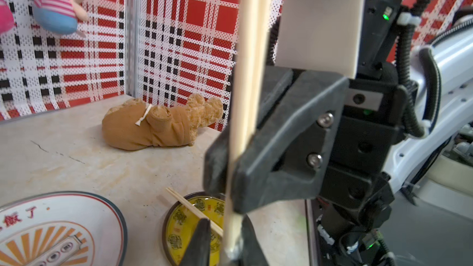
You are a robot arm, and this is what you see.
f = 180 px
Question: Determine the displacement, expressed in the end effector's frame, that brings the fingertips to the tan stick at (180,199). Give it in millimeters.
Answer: 72 to the left, 175 down, 175 forward

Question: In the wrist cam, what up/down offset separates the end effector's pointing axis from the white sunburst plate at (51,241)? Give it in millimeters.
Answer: 157 down

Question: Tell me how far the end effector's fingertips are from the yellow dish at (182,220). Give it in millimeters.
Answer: 254

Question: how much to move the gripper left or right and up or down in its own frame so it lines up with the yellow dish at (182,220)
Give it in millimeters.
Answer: 65 to the left, 195 down

